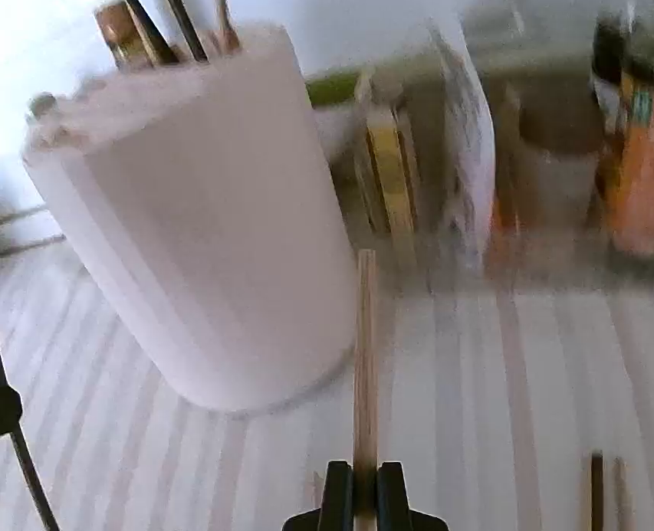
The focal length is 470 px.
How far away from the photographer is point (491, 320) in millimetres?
285

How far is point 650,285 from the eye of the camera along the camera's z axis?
0.276 meters

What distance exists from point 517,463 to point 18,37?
1.625 ft

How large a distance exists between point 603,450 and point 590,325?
87mm

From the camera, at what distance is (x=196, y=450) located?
0.872ft

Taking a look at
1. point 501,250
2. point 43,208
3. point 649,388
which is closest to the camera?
point 649,388

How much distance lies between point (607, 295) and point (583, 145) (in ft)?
0.336

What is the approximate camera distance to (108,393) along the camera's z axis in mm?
314

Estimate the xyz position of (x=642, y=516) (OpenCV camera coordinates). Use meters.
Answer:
(0.163, 0.123, 0.178)

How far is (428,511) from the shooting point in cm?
21.2

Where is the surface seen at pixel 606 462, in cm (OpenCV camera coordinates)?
(15.0, 10.0, 20.4)

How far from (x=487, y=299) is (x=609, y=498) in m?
0.148

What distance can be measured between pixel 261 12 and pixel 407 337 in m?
0.248

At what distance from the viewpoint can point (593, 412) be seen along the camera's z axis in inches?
8.92

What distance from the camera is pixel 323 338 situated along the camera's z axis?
0.897ft

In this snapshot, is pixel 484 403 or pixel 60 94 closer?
pixel 484 403

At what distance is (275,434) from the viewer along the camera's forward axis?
262mm

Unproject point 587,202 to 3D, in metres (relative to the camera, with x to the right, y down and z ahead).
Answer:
(0.172, -0.049, 0.282)

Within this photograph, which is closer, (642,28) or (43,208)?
(642,28)

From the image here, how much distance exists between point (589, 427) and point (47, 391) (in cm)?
39.5

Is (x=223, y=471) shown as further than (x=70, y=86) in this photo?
No

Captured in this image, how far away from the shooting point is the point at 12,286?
1.500ft

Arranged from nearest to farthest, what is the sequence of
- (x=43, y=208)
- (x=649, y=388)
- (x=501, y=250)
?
(x=649, y=388) → (x=501, y=250) → (x=43, y=208)
